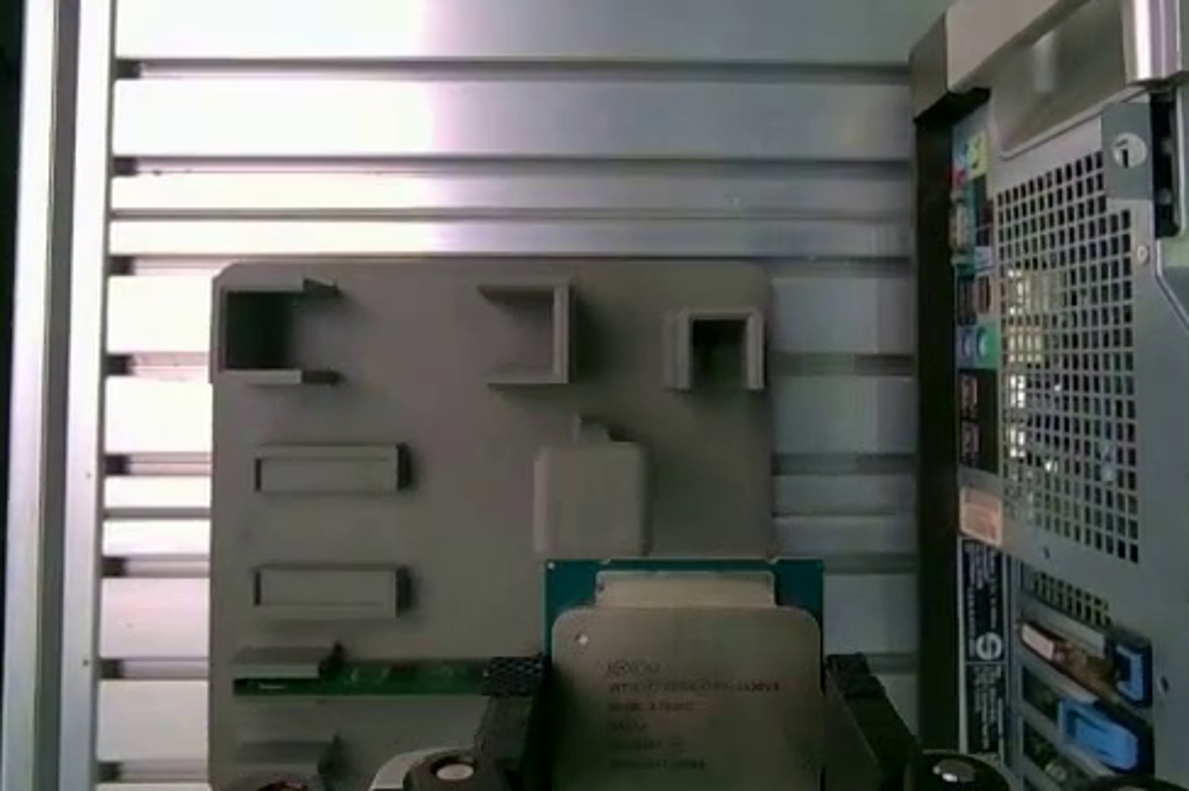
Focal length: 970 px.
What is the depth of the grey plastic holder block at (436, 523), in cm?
37.8
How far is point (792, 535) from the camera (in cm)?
38.7
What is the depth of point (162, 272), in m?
0.389
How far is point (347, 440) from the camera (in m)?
0.378
